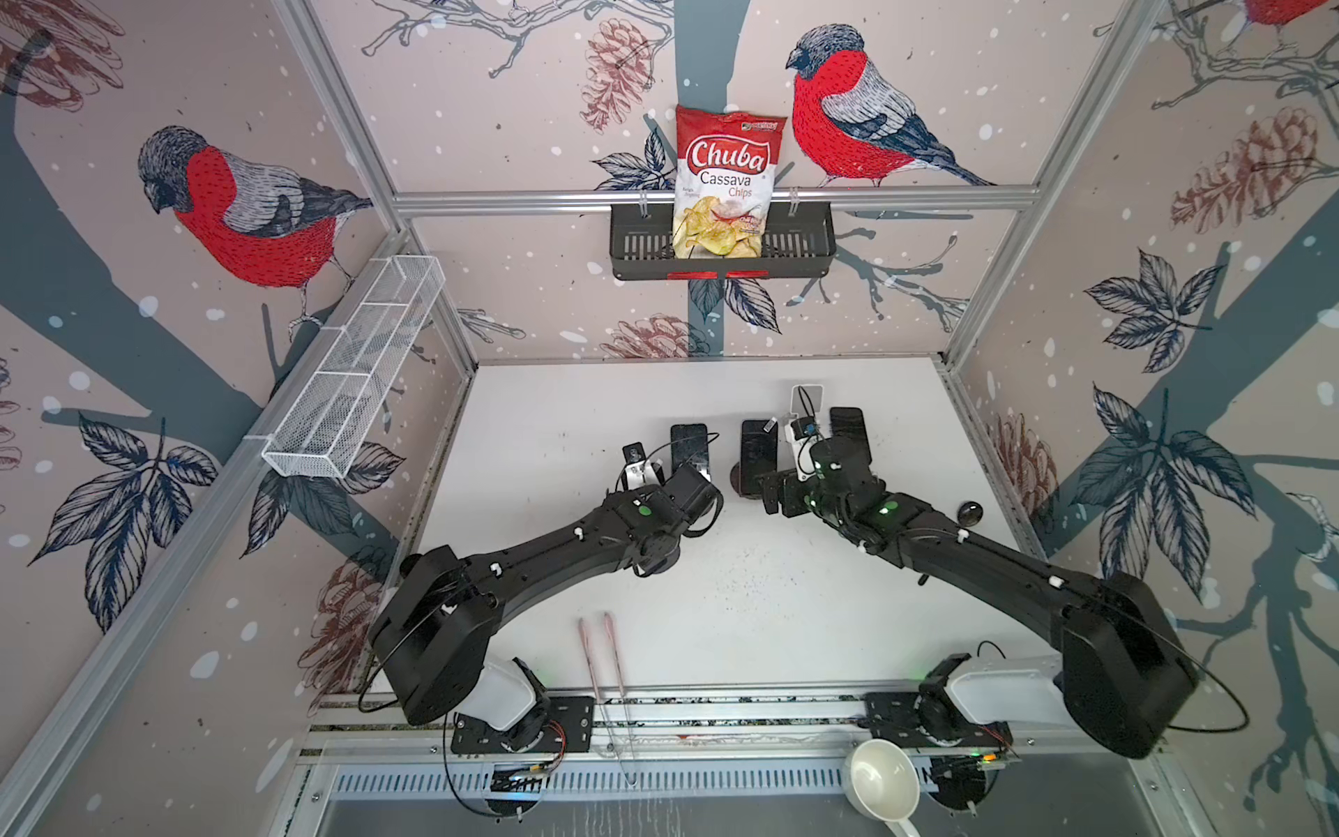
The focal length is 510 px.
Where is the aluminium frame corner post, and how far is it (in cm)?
(447, 307), 114.4 cm
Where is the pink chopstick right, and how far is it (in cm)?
(608, 619), 83.1 cm
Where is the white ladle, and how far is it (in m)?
(880, 775), 0.697 m
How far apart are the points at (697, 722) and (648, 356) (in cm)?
79.1
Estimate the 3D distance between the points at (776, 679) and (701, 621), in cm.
14.3
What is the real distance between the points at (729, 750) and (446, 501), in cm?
67.0
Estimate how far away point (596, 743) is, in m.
0.731
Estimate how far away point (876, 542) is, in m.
0.606
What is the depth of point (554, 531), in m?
0.534
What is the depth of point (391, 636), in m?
0.449
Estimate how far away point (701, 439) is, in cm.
93.8
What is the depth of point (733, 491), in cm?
100.4
